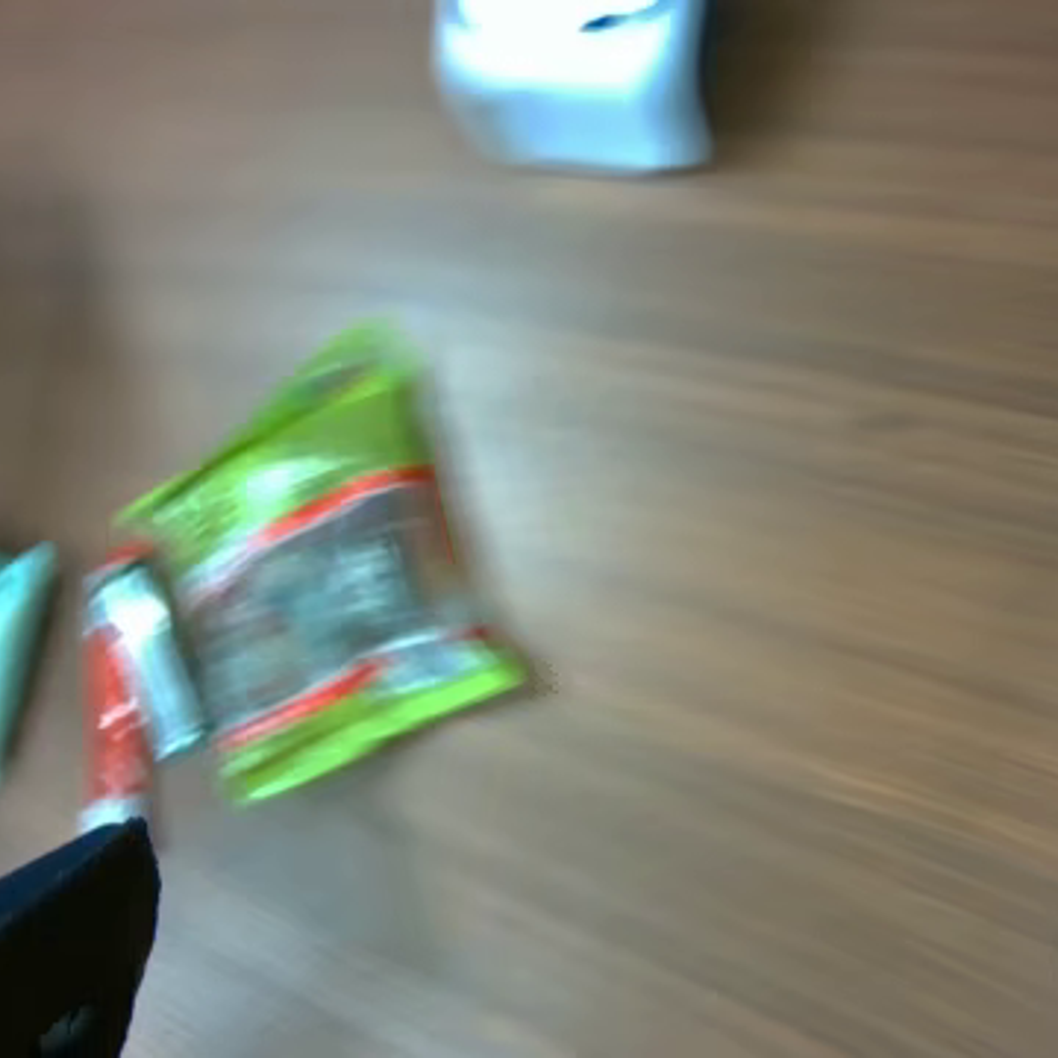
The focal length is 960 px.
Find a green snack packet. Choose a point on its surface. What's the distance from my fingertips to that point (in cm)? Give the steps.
Where the fingertips would meet: at (611, 876), depth ≈ 9.5 cm
Green snack packet: at (345, 648), depth ≈ 38.5 cm
Forward = object depth - fingertip depth = 38.5 - 9.5 = 29.0 cm
Right of the fingertips ≈ -10.8 cm
Down from the fingertips ≈ 1.4 cm
Straight-line distance = √(forward² + right² + down²) = √(29.0² + (-10.8)² + 1.4²) = 31.0 cm
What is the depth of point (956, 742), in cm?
33.2
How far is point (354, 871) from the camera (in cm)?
41.2
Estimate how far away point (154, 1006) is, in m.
0.442
